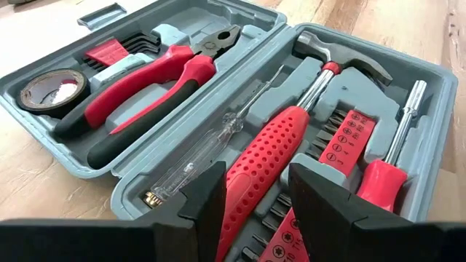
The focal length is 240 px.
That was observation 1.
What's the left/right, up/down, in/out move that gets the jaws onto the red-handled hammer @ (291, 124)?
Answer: Right by 2.5 centimeters, up by 1.1 centimeters, forward by 4.2 centimeters.
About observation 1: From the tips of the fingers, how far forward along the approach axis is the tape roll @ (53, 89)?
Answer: 6.8 centimeters.
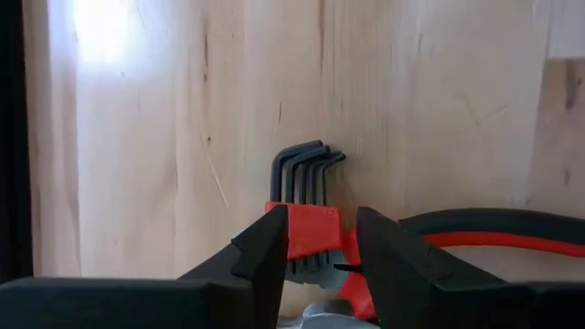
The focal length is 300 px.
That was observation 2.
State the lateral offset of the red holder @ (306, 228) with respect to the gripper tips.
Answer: Left by 0.5 centimeters.
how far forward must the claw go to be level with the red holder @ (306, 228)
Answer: 1.6 centimeters.
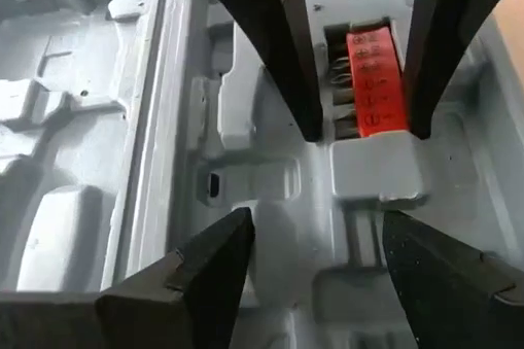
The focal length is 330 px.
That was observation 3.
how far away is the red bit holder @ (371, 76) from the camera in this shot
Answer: 12.0 centimeters.
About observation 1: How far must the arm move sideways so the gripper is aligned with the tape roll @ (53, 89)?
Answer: Left by 13.8 centimeters.
